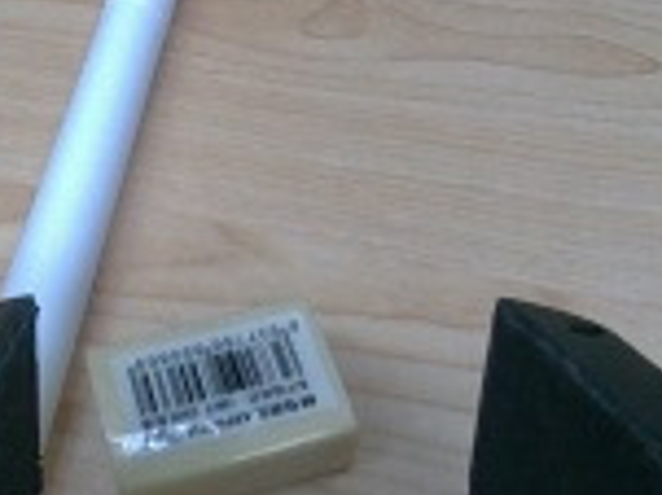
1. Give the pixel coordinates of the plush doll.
I can't find the plush doll in this picture.
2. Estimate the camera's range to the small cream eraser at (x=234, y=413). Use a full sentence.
The small cream eraser at (x=234, y=413) sits 12.1 cm from the camera.
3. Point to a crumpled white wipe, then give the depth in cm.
No crumpled white wipe in view, so I can't say.
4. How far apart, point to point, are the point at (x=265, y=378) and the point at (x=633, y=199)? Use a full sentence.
Going straight from the point at (x=265, y=378) to the point at (x=633, y=199) covers 7.4 cm.
